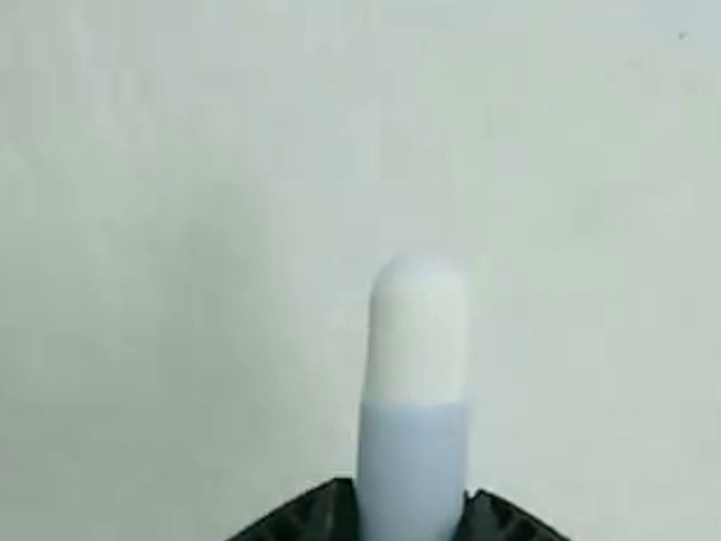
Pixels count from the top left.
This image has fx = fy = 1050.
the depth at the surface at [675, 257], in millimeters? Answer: 164 mm
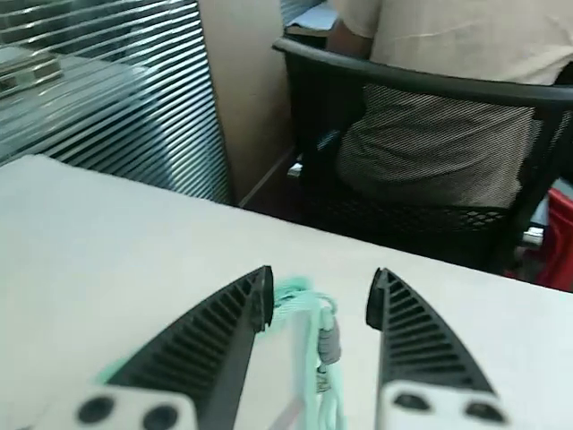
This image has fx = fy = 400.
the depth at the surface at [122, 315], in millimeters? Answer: 433 mm
